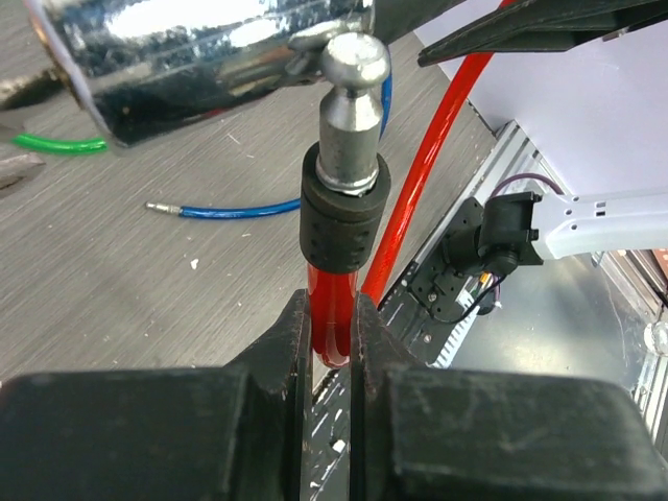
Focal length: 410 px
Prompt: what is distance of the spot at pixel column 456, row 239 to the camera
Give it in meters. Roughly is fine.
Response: 0.56 meters

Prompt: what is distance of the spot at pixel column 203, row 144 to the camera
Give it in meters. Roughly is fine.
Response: 0.45 meters

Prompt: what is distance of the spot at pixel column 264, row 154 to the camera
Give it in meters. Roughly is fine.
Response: 0.49 meters

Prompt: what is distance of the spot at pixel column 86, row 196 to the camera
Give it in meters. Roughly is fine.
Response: 0.39 meters

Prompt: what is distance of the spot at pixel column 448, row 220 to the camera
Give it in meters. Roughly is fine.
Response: 0.61 meters

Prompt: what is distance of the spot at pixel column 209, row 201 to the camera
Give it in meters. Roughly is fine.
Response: 0.45 meters

